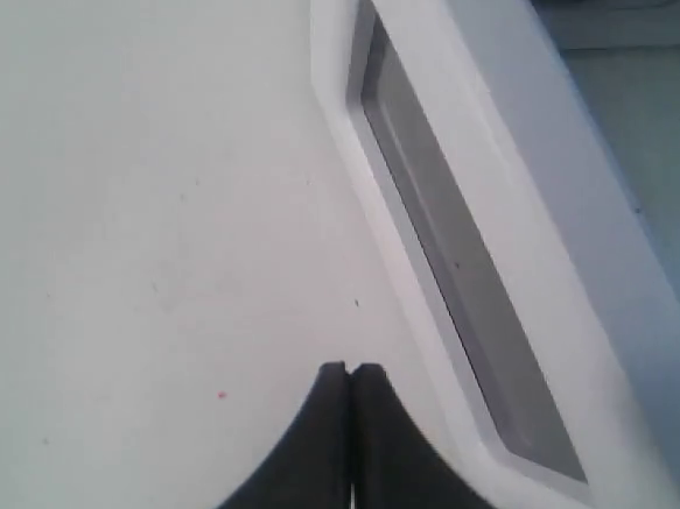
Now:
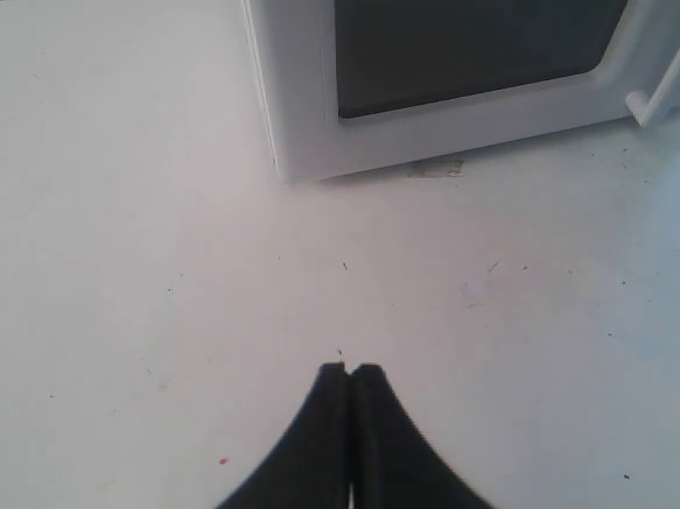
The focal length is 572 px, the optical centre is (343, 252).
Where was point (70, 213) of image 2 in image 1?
[72, 74]
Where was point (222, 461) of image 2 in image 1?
[220, 395]
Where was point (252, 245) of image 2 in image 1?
[277, 157]
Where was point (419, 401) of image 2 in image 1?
[424, 369]
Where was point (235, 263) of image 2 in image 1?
[255, 177]
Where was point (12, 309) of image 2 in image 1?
[5, 186]
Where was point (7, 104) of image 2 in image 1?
out of view
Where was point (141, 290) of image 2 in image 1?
[150, 190]
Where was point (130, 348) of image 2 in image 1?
[134, 258]
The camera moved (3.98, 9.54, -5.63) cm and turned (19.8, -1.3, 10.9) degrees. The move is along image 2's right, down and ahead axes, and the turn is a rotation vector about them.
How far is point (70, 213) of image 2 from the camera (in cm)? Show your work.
Match in image 1: (72, 74)
Lens distortion: small
Corrected for the turn = (72, 74) rotated by (-19.8, 1.3, -10.9) degrees = (86, 327)
Parallax in y = 327 − 213 = 114 px
Pixels from centre = 327 − 252 = 75 px
Depth = (focal length × move down − pixels from centre × move ahead) / parallax = (572 × 9.54 − 75 × (-5.63)) / 114 = (5456.88 − (-422.25)) / 114 = 5879.13 / 114 = 51.6 cm
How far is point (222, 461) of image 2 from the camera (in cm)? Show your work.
Match in image 1: (220, 395)
Lens distortion: small
Corrected for the turn = (220, 395) rotated by (-19.8, 1.3, -10.9) degrees = (268, 658)
Parallax in y = 658 − 461 = 197 px
Pixels from centre = 658 − 252 = 406 px
Depth = (focal length × move down − pixels from centre × move ahead) / parallax = (572 × 9.54 − 406 × (-5.63)) / 197 = (5456.88 − (-2285.78)) / 197 = 7742.66 / 197 = 39.3 cm
